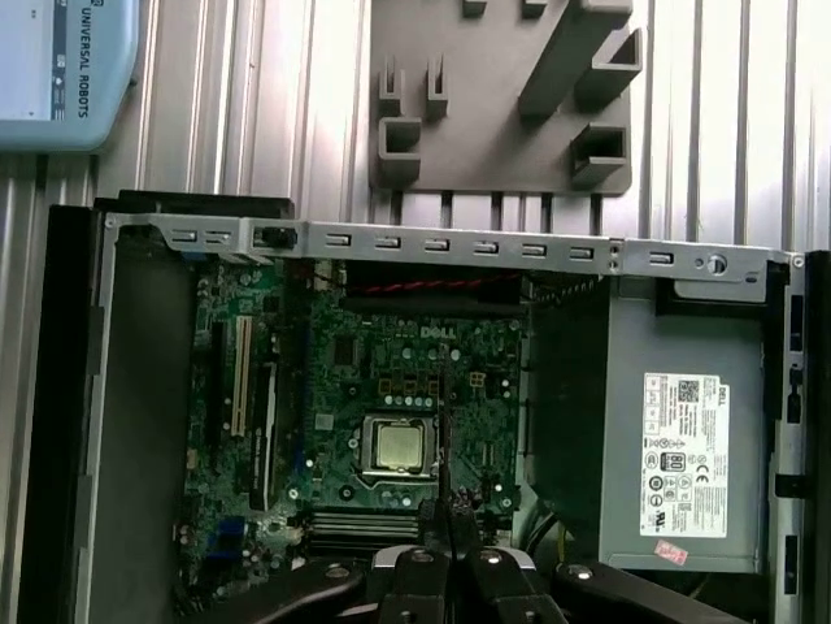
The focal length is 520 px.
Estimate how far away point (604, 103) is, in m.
0.405
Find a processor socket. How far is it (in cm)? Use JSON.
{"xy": [396, 442], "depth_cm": 37.8}
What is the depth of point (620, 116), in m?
0.405
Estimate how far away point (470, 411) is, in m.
0.386
